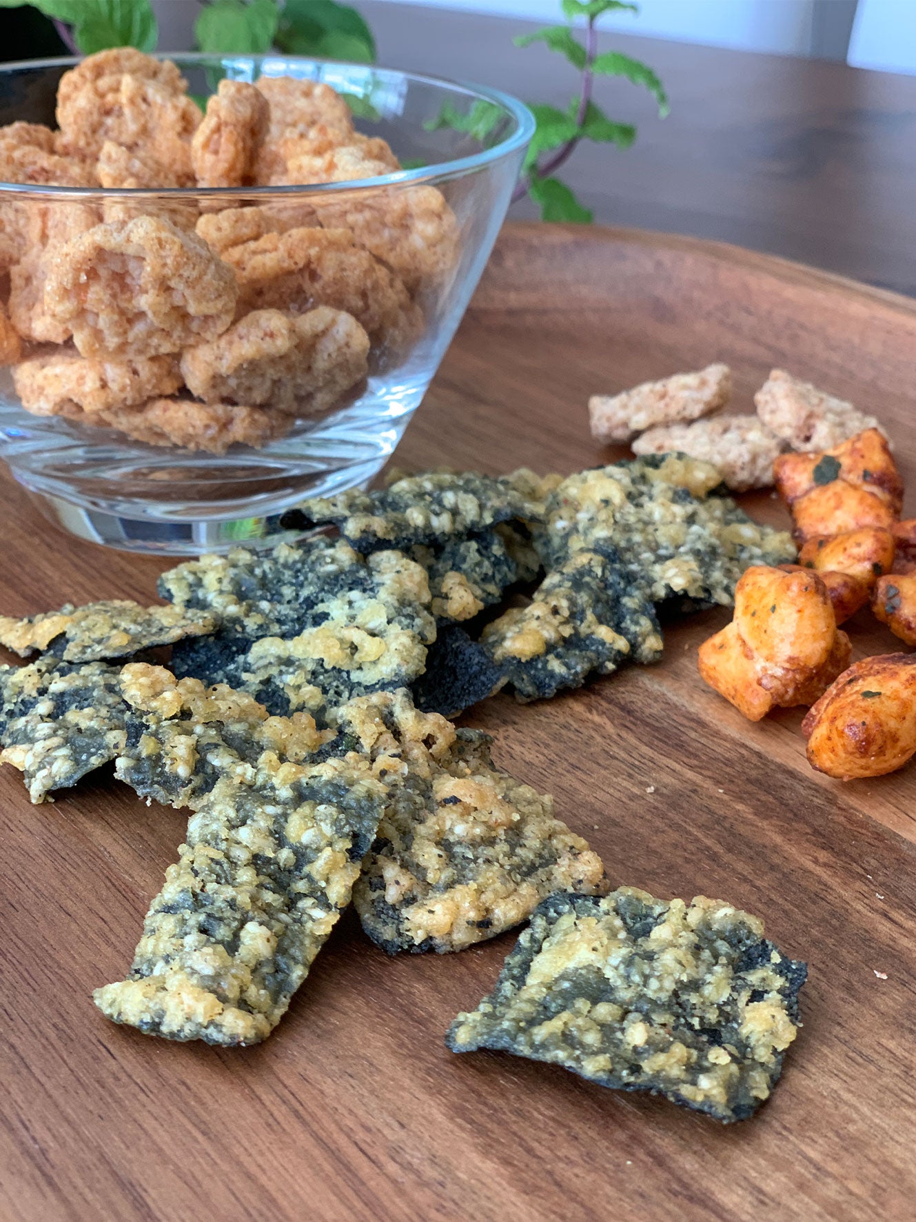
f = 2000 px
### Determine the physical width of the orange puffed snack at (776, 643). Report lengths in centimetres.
~2 centimeters

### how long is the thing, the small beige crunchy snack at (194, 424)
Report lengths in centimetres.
~3 centimeters

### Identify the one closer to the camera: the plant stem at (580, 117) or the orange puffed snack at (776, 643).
the orange puffed snack

